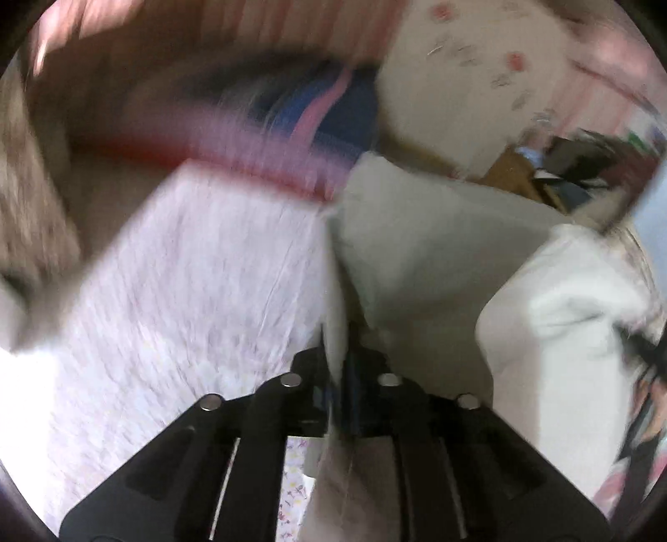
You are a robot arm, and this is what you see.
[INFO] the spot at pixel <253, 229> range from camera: 25.0 centimeters
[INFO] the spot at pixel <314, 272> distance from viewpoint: 24.4 centimeters
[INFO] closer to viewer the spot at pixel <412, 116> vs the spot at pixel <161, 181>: the spot at pixel <161, 181>
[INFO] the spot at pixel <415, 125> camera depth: 202.5 centimeters
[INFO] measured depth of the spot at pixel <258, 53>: 140.9 centimeters
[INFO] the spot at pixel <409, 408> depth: 6.5 centimeters
